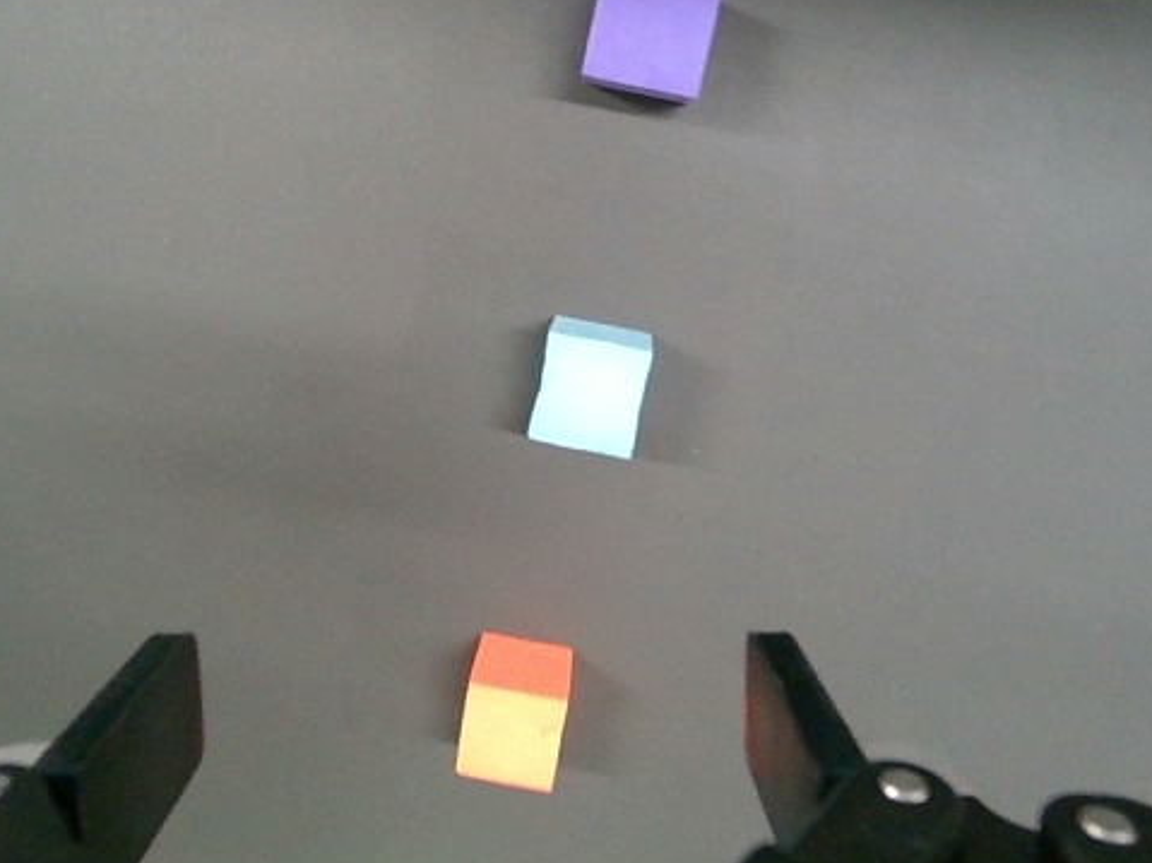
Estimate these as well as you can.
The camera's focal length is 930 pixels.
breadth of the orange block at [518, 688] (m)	0.059
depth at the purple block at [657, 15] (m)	0.477
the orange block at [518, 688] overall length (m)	0.085
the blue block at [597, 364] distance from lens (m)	0.516
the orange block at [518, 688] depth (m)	0.560
